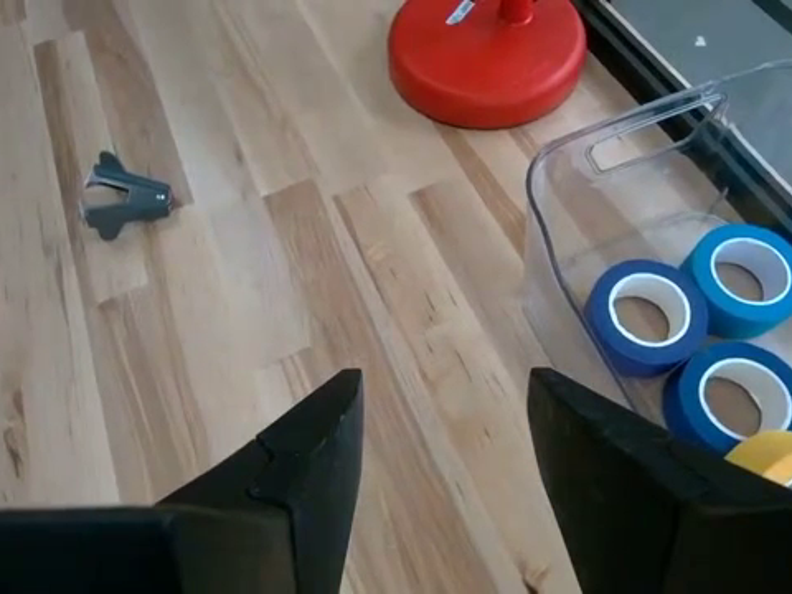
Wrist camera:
Input: Say the move that gets the fingers lined up with the yellow roll @ (x=786, y=456). Use millimeters. Roughly is fine.
Output: 152 right; 86 down
Input: After going 38 millimetres forward, am I still short of the yellow roll @ (x=786, y=456)?
Output: Yep.
